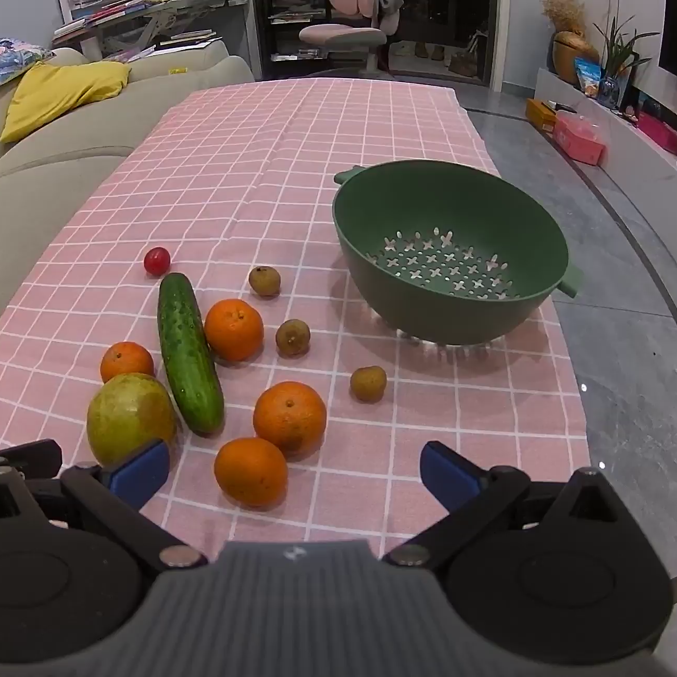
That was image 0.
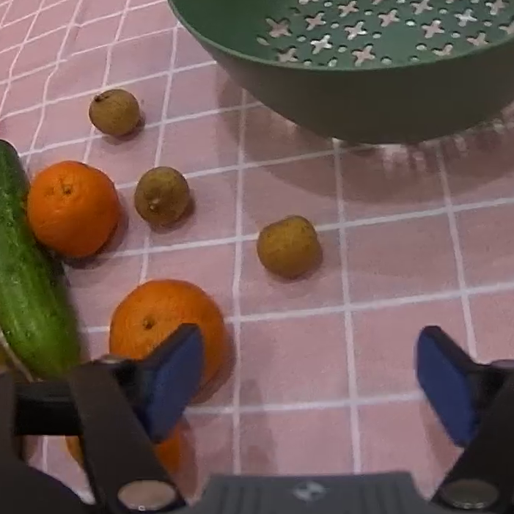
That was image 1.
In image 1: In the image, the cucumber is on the left.
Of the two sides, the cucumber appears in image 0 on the left.
